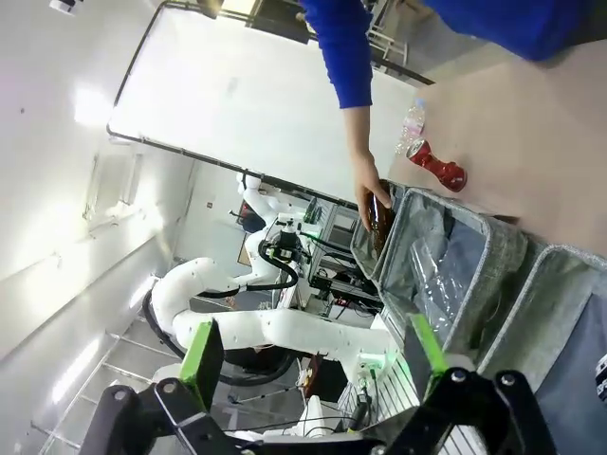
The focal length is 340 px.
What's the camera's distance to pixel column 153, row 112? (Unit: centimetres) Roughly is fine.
That's 179 cm.

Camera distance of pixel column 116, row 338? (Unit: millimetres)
It's 3461 mm away.

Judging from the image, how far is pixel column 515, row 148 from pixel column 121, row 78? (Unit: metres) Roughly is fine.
Close to 2.80 m.

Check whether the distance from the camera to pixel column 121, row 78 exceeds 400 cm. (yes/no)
No.

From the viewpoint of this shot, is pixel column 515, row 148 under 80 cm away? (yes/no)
Yes.

